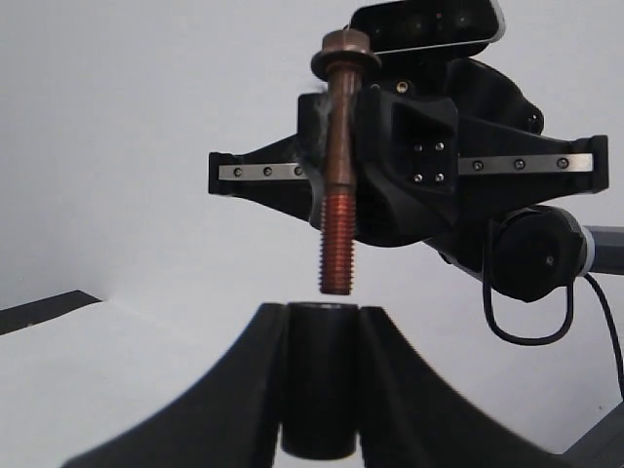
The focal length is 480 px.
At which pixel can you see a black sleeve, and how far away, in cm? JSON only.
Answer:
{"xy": [321, 374], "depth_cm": 10.5}

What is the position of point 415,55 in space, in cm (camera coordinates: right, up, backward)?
(4.8, 7.4, -22.7)

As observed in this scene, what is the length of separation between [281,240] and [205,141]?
0.197 m

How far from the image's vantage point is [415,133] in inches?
7.13

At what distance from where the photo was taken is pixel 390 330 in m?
0.103

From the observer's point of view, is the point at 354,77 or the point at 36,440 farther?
the point at 36,440

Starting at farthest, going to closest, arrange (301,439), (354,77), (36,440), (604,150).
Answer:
(36,440)
(604,150)
(354,77)
(301,439)

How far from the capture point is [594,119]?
572 millimetres

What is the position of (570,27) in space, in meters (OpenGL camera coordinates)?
(0.304, 0.218, -0.572)

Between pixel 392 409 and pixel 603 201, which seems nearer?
pixel 392 409

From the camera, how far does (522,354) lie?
0.660 meters

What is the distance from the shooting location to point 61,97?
832mm

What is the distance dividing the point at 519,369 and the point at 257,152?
588mm

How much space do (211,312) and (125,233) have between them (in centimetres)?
20.3

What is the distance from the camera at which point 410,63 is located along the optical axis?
0.749ft

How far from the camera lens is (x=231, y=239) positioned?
77.2 cm

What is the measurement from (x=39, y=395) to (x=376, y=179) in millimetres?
587

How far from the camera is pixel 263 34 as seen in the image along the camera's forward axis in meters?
0.701
